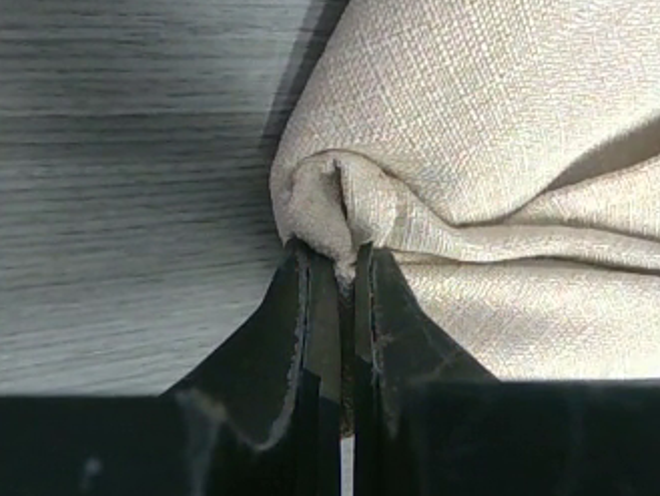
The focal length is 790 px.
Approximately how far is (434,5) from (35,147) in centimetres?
6.7

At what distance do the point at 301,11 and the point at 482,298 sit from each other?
7.4 cm

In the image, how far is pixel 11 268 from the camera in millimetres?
132

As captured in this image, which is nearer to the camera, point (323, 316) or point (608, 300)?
point (323, 316)

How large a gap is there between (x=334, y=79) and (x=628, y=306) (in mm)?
99

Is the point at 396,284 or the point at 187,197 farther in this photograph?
the point at 187,197

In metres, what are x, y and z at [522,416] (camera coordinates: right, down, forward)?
(0.008, 0.007, 0.034)

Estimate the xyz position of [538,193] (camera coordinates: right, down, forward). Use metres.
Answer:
(0.045, -0.012, 0.166)

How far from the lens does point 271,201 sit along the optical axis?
0.482ft

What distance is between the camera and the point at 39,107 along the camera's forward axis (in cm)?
11.7

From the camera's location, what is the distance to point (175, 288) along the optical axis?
0.490 feet

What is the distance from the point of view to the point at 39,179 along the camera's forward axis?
125 mm

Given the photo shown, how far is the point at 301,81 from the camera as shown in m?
0.134

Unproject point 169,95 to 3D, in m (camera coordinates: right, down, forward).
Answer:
(-0.026, -0.025, 0.125)

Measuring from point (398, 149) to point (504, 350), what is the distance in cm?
6.2

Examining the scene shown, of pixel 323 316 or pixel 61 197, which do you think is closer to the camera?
pixel 323 316

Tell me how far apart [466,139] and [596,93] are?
3.2cm

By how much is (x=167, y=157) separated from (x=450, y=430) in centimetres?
10.6

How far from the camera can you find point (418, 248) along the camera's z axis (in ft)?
0.507

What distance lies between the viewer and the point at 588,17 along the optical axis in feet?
0.458

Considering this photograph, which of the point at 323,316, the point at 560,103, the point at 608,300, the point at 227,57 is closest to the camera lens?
the point at 323,316

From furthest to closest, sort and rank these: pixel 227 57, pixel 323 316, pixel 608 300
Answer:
pixel 608 300 → pixel 227 57 → pixel 323 316

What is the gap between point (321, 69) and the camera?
0.131 meters
